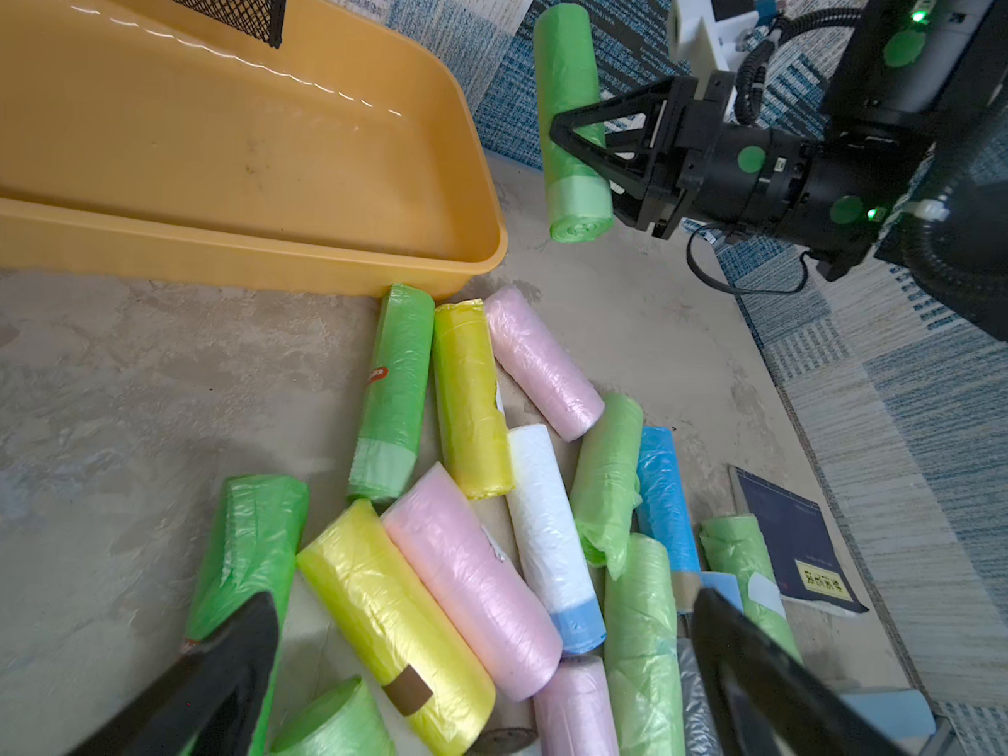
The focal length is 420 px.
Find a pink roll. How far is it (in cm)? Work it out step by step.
Position in the image: (465, 575)
Opposite edges: (410, 490), (546, 684)
Size in the image = sqrt((546 - 410)**2 + (684 - 490)**2) = 237 px
Actual size ~ 13.2 cm
Distance = focal length * actual size / size in the image = 420 * 13.2 / 237 = 23.4 cm
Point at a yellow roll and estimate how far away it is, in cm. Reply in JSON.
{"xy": [388, 609], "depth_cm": 21.8}
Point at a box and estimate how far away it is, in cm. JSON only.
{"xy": [197, 150], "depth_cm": 31.0}
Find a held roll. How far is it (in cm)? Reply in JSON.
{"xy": [567, 98], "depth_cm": 29.0}
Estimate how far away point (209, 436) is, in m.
0.240
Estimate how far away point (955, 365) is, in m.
0.554
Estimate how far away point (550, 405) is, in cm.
36.2
